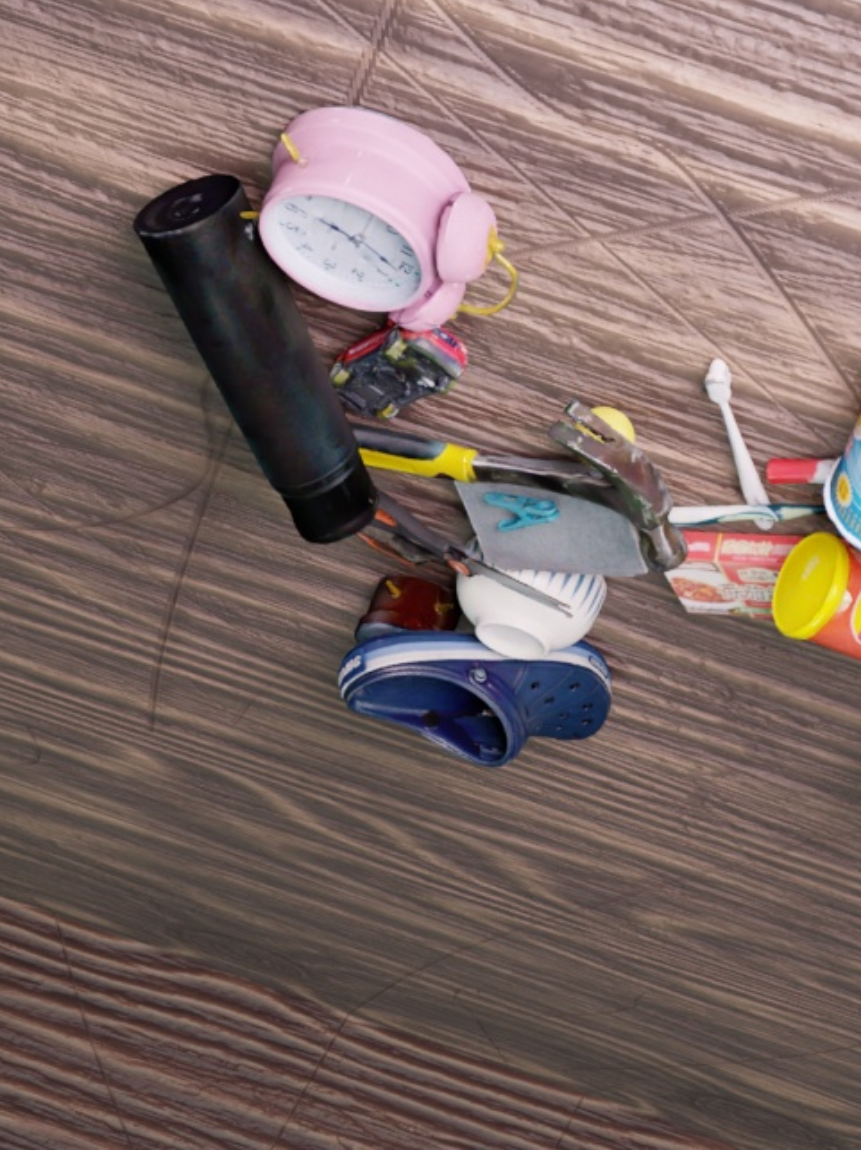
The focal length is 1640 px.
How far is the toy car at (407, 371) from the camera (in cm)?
105.2
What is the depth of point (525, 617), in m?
1.23
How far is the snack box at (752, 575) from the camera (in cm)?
116.2
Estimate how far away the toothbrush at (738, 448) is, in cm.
105.4
